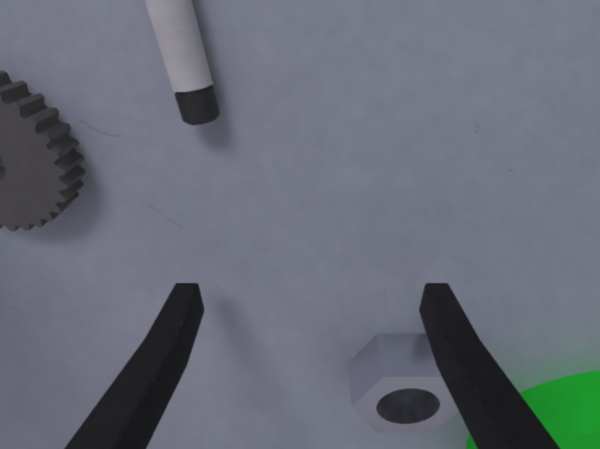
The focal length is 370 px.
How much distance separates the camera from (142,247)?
5.23 inches

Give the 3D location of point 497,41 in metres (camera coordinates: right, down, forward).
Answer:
(0.049, -0.046, 0.093)

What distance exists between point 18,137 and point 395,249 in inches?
4.55

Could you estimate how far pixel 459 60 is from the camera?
3.77 inches

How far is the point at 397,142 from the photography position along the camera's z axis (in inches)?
4.26

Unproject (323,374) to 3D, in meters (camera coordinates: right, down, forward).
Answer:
(0.011, 0.068, 0.168)

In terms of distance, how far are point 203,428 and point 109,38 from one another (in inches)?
7.30

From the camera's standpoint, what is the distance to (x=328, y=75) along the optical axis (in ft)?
0.325

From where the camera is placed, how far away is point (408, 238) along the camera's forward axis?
0.414 feet

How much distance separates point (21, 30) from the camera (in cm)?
9.7

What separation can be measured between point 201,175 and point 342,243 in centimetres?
5.1

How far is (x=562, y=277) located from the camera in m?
0.132

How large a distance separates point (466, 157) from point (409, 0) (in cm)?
4.5

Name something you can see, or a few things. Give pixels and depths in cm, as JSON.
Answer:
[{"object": "gear", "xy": [17, 139], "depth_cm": 10.2}]

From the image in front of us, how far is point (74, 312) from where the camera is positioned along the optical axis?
6.00 inches
